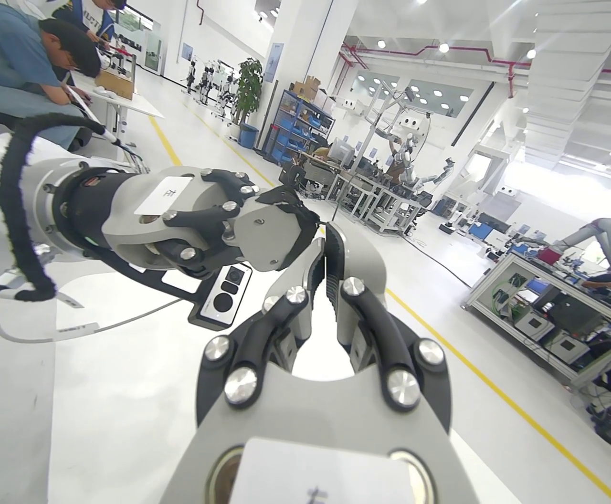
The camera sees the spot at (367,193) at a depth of 409cm.
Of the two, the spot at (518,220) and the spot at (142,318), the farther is the spot at (518,220).
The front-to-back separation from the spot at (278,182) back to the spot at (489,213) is 183cm.
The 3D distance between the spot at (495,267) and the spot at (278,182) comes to 360cm.
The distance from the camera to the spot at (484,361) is 207cm.
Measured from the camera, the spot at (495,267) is 270cm away.
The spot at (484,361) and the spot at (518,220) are 487cm apart.
